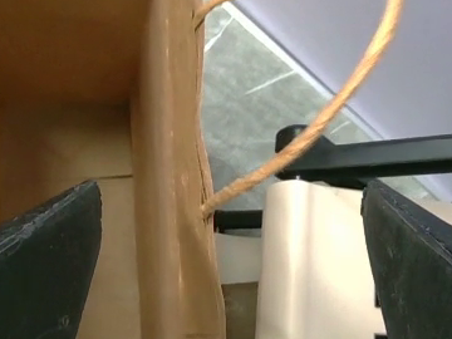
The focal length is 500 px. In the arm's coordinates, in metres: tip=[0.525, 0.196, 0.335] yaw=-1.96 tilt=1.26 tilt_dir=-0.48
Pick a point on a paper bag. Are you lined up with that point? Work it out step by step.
Paper bag: at (20, 43)
Spot straight below the gripper: (212, 214)
Error right in the image ≈ -0.117 m
Error up in the image ≈ 0.150 m
Image right, in the arm's axes = (cos(yaw), sin(yaw)) = (cos(-1.96), sin(-1.96)) = (-0.379, -0.925)
Image up, in the arm's axes = (-sin(yaw), cos(yaw)) = (0.925, -0.379)
Move = error right × image right + error up × image up = -0.117 × (-0.379, -0.925) + 0.150 × (0.925, -0.379) = (0.183, 0.051) m
Target = tip + move = (0.525, 0.196) + (0.183, 0.051) = (0.708, 0.247) m
Length of the move = √(0.183² + 0.051²) = 0.190 m
Lined up (within 0.02 m)? 0.190 ≥ 0.02, so no
